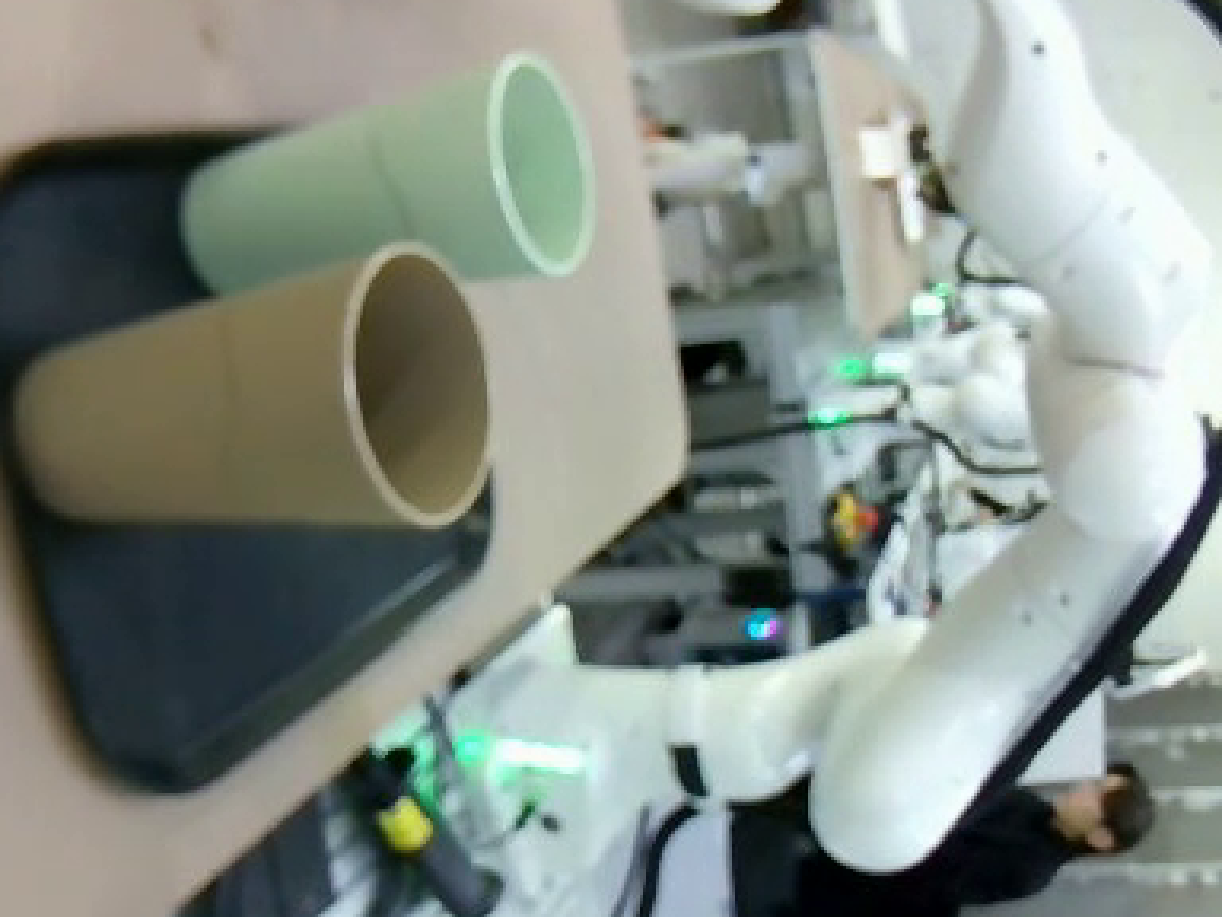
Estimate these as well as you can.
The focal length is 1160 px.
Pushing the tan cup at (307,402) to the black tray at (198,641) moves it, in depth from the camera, farther
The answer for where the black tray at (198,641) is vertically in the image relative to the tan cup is down.
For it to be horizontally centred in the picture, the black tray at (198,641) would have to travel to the right.
